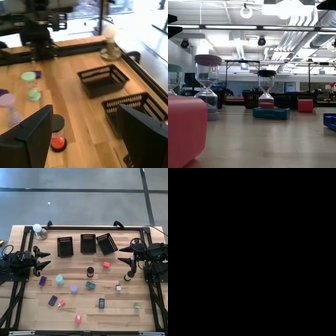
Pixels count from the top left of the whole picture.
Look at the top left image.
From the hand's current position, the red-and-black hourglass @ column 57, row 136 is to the left.
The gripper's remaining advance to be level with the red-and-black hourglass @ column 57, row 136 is 0.186 meters.
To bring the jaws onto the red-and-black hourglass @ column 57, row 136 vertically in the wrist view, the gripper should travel 0.179 meters down.
